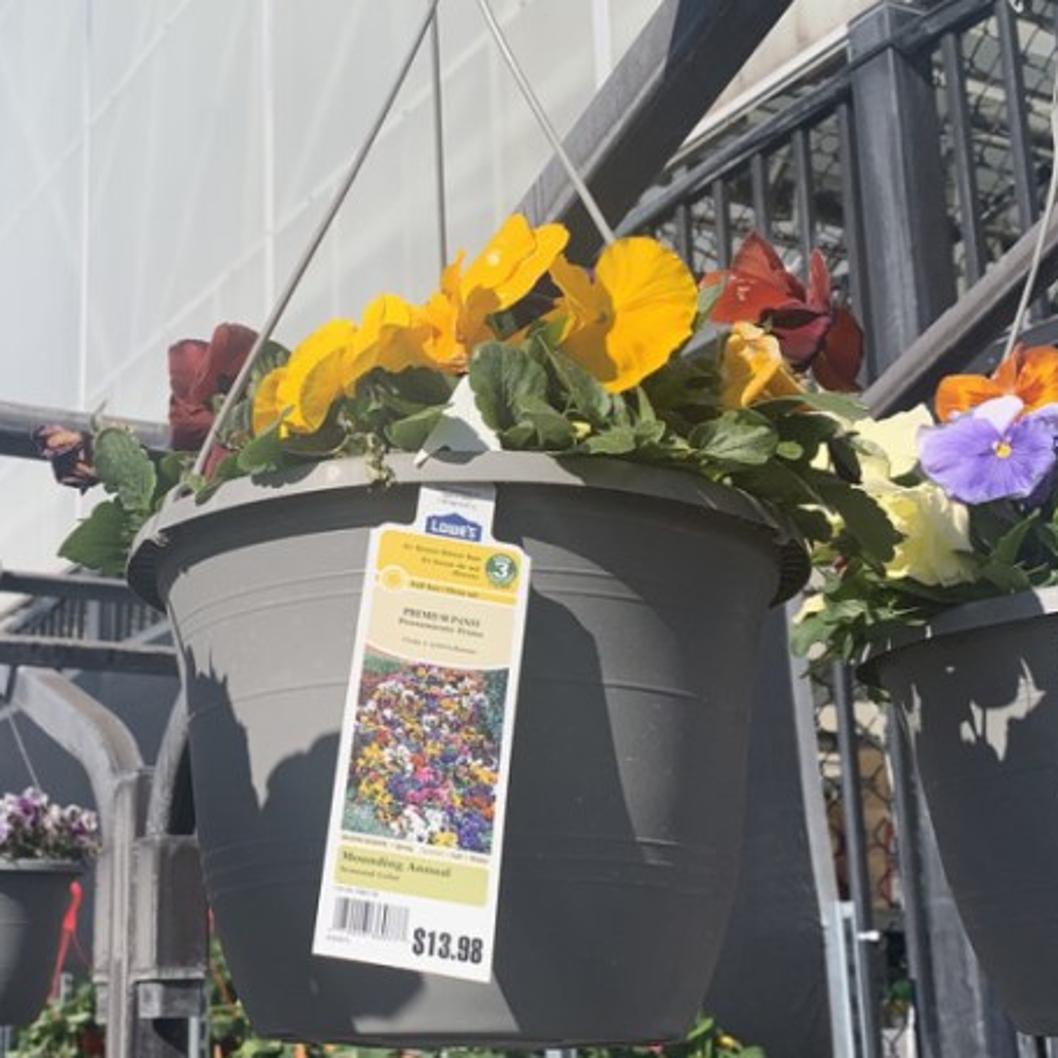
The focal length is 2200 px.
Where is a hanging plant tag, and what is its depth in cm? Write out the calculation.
Location: (426, 745)
Edges: (398, 968), (454, 487)
Apparent size = √((454 - 398)² + (968 - 487)²) = 484 px
Real size ≈ 18.4 cm
Depth = focal length · real size / apparent size = 2200 · 18.4 / 484 = 83.6 cm
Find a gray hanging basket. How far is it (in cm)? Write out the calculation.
Location: (577, 740)
Edges: (187, 673), (742, 796)
Apparent size = √((742 - 187)² + (796 - 673)²) = 568 px
Real size ≈ 22.9 cm
Depth = focal length · real size / apparent size = 2200 · 22.9 / 568 = 88.7 cm
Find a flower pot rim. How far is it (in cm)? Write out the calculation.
Location: (466, 473)
Edges: (161, 505), (761, 501)
Apparent size = √((761 - 161)² + (505 - 501)²) = 600 px
Real size ≈ 23.9 cm
Depth = focal length · real size / apparent size = 2200 · 23.9 / 600 = 87.6 cm
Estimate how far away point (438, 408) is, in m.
0.88
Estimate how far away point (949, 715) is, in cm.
107.0
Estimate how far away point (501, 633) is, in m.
0.85
